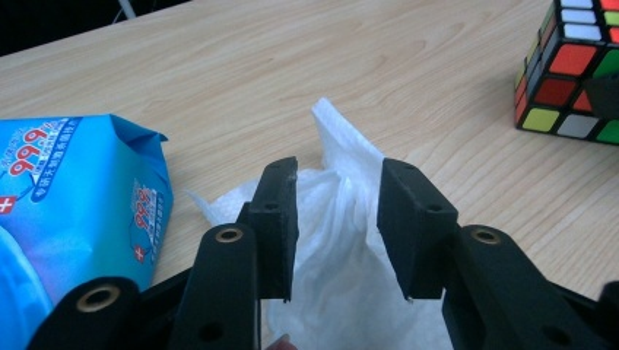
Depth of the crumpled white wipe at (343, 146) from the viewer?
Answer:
It's 17.5cm away.
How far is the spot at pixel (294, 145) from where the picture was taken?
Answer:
Close to 19.8cm.
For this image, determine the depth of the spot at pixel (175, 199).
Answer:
I'd estimate 17.7cm.
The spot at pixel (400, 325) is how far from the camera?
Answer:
Somewhere near 10.5cm.
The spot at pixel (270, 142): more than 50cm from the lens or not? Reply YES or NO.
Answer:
NO
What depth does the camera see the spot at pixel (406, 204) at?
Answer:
It's roughly 8.2cm from the lens.
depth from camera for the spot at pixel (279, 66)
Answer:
Maybe 26.2cm.
